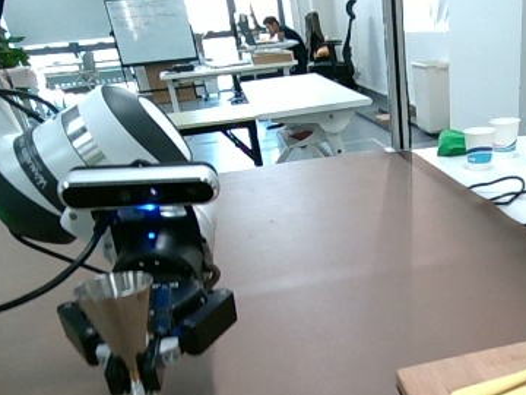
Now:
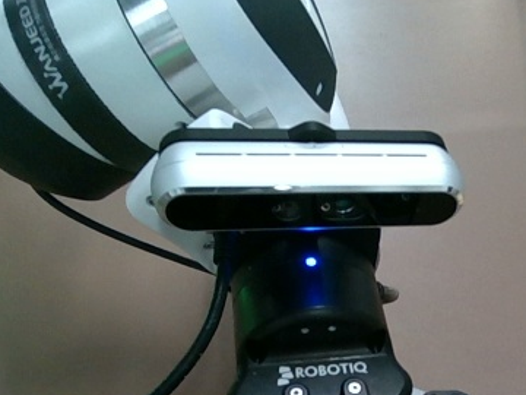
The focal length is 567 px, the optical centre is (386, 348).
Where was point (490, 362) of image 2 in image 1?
out of view
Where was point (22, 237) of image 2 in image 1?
out of view
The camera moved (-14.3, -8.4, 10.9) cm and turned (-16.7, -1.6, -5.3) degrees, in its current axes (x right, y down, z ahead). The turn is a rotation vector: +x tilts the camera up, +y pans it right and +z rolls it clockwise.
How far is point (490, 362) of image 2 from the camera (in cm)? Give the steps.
Same point in image 1: out of view, so can't triangulate
Estimated depth ≈ 40.2 cm
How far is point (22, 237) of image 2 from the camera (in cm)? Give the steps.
Same point in image 1: out of view, so can't triangulate
Estimated depth ≈ 51.1 cm
